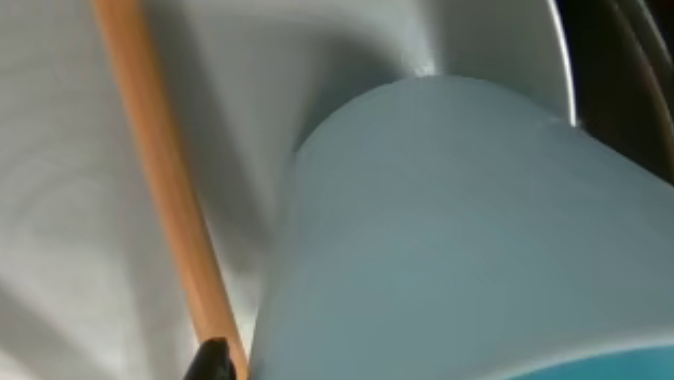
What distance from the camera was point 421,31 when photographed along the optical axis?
0.135 m

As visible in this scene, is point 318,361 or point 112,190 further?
point 112,190

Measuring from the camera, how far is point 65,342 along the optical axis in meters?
0.137

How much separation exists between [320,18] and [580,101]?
2.52 inches

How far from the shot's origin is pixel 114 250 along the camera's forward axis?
0.435ft

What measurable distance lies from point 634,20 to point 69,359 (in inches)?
5.20

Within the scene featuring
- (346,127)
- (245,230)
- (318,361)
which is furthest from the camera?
(245,230)

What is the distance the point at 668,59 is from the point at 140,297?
0.121 metres

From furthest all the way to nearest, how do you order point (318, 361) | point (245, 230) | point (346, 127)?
point (245, 230) > point (346, 127) > point (318, 361)

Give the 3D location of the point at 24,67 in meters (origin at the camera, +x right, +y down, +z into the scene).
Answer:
(-0.053, -0.021, 0.112)

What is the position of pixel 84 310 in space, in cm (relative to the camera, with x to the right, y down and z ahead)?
(-5.0, 2.4, 13.5)

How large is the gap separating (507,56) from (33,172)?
0.091 meters

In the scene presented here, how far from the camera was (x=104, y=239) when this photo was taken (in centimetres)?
13.1

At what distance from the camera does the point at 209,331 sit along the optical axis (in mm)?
143

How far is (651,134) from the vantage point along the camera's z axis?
6.36 inches

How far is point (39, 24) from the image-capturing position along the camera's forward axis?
11.0 cm

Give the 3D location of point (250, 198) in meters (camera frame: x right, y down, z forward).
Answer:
(-0.018, 0.002, 0.140)

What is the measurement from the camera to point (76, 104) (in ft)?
0.387

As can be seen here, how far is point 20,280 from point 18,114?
3.3cm

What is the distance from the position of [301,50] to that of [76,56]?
0.042 m

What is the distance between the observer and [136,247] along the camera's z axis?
13.4cm

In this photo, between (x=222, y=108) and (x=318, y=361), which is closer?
(x=318, y=361)

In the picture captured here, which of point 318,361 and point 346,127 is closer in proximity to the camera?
point 318,361
